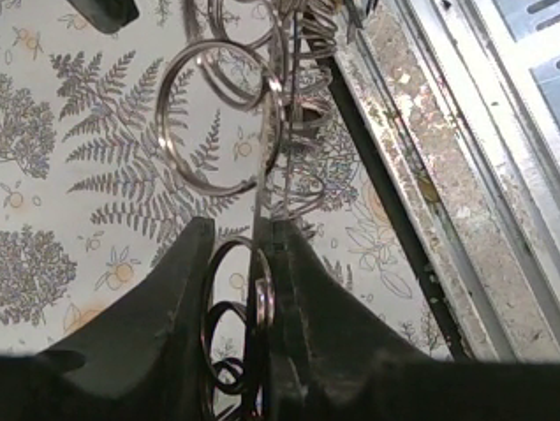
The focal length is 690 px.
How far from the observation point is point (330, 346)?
0.082 m

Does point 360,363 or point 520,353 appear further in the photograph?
point 520,353

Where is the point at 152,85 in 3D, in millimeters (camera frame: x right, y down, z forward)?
(-74, -73, 392)

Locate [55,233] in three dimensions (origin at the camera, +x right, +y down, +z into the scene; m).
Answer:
(-0.133, 0.013, 0.402)

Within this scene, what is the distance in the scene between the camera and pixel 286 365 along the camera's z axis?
0.076 metres

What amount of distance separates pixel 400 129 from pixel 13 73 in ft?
0.767

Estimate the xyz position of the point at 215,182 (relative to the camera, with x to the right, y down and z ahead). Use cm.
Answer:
(-3.6, -1.6, 38.7)

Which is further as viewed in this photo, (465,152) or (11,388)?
(465,152)

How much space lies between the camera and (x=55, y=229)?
0.402m

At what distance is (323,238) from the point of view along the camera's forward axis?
14.88 inches

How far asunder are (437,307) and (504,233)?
5.2cm

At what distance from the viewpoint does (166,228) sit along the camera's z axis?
1.284 ft

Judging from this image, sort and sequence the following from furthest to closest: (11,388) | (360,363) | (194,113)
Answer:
1. (194,113)
2. (360,363)
3. (11,388)

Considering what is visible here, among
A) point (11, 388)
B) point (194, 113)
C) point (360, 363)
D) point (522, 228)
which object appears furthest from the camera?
point (194, 113)

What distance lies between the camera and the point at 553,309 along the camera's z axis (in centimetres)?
36.0

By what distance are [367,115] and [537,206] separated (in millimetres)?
100

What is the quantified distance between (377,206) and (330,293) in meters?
0.276

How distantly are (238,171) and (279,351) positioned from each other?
0.305 meters

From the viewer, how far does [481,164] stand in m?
0.364

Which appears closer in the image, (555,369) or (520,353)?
(555,369)

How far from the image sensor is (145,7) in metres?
0.392

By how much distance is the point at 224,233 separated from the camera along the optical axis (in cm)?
38.5

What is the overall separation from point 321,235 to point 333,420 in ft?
1.093
